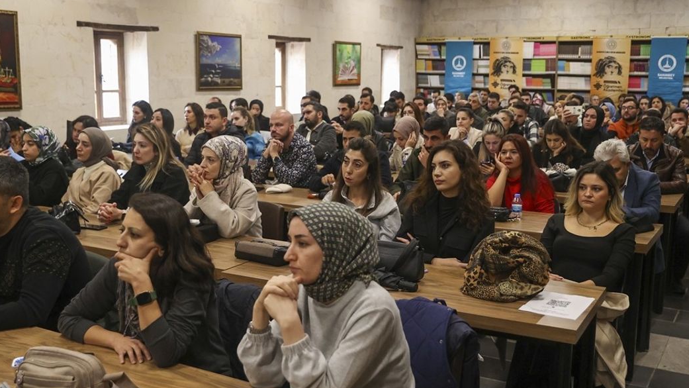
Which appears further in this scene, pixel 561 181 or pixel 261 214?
pixel 561 181

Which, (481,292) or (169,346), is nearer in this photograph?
(169,346)

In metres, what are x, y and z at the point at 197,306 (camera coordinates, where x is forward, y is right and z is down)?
(2.38, -0.49, 0.38)

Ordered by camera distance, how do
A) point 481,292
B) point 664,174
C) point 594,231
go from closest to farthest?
point 481,292
point 594,231
point 664,174

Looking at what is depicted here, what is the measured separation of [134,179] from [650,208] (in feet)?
11.2

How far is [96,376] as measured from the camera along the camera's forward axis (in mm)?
1888

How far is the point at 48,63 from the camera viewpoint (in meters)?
8.43

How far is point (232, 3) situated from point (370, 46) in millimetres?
4512

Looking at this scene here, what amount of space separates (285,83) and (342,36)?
1.77 m

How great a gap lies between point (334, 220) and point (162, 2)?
881 cm

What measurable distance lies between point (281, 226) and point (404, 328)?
7.06 ft

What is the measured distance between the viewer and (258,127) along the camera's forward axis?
1083 centimetres

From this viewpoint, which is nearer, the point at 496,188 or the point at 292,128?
the point at 496,188

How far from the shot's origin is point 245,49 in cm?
1159

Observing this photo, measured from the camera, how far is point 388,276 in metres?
3.07

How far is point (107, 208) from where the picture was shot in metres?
4.30

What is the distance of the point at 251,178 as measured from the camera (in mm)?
6396

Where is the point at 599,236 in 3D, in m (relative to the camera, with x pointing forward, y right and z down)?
(3.69, 1.33, 0.22)

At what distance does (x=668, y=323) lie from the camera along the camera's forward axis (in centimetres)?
503

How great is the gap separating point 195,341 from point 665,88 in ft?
45.3

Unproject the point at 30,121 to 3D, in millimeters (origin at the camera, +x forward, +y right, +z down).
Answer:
(8268, -3670, -848)

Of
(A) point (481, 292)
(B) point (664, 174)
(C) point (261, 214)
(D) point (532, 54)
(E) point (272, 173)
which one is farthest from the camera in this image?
(D) point (532, 54)

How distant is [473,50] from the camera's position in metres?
16.2
